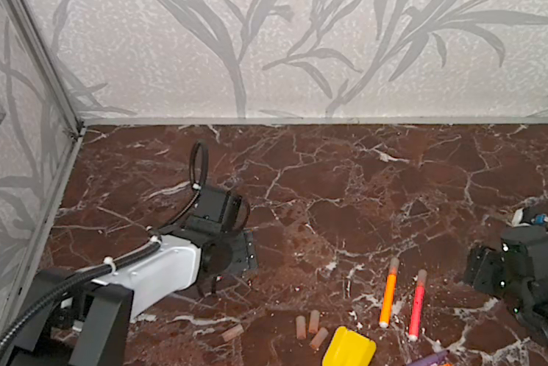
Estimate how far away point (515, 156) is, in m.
1.18
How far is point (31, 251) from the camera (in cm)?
107.8
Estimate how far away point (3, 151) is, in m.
1.02
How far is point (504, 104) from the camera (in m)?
1.26
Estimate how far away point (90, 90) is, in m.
1.21
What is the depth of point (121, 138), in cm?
122.1
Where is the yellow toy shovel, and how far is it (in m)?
(348, 359), 0.882 m
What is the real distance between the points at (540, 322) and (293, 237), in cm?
51.0
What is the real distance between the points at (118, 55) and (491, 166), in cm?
82.7
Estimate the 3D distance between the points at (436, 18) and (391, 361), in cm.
65.7
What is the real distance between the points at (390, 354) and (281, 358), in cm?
18.0
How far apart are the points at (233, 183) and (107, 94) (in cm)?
36.6
